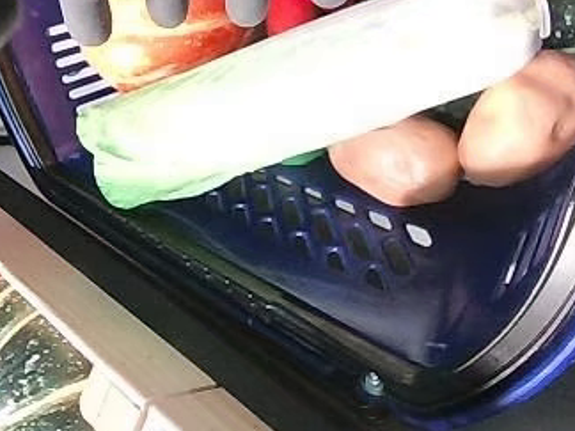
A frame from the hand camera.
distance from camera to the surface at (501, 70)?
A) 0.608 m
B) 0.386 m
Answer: B
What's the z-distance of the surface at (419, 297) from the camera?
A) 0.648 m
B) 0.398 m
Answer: B
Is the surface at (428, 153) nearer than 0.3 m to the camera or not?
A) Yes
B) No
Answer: B
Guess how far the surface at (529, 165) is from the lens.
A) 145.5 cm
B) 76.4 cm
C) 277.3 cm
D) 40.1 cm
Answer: D
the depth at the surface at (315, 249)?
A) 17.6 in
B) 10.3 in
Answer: A
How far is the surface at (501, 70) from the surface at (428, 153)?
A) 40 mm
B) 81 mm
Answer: B
